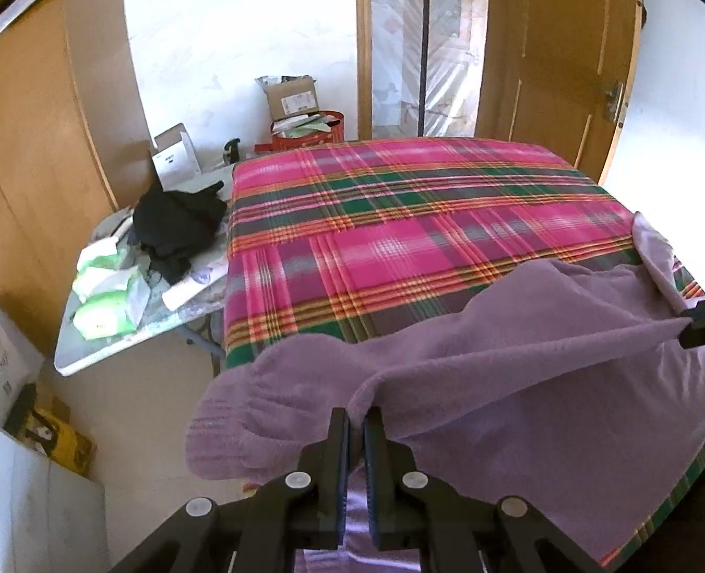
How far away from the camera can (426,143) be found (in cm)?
61.4

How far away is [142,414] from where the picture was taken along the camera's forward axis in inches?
35.05

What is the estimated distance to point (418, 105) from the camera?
1645 millimetres

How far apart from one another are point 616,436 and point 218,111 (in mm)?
1533

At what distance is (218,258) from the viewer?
0.54 metres

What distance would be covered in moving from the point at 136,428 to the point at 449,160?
3.933ft

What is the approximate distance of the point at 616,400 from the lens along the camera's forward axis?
0.583 ft

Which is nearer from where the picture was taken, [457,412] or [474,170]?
[457,412]

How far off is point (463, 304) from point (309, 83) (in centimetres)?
120.8

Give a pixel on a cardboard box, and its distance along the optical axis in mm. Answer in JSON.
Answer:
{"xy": [292, 95], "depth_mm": 1111}

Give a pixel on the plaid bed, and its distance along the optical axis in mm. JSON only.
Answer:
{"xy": [412, 228], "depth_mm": 380}

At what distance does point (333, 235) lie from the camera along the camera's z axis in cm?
37.0

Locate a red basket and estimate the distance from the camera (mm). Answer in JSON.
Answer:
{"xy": [308, 131], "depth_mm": 1105}

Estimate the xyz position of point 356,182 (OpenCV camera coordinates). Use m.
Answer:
(0.006, -0.158, 0.472)

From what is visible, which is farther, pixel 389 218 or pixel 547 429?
pixel 389 218

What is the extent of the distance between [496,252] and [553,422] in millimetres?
220

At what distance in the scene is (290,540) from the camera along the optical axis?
5.5 cm

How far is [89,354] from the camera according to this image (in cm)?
40.8

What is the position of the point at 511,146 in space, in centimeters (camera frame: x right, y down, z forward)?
(37.4, -34.8, 65.6)

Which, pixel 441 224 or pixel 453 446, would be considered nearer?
pixel 453 446
